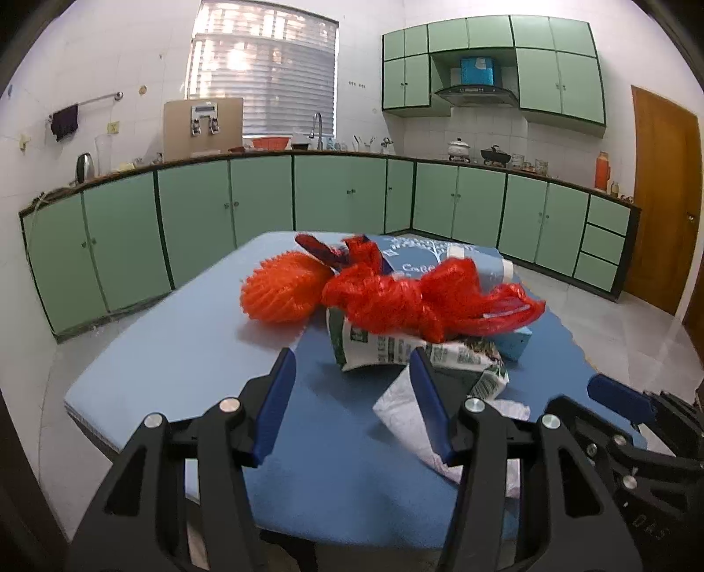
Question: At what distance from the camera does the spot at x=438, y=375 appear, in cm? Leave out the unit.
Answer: 9.4

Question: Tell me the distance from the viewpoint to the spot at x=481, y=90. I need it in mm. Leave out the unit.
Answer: 1734

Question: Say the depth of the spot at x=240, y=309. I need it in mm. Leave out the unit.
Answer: 305

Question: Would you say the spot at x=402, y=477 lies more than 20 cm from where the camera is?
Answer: No

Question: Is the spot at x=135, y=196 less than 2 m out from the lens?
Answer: Yes

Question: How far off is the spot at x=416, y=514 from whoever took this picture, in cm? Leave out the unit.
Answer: 10.6

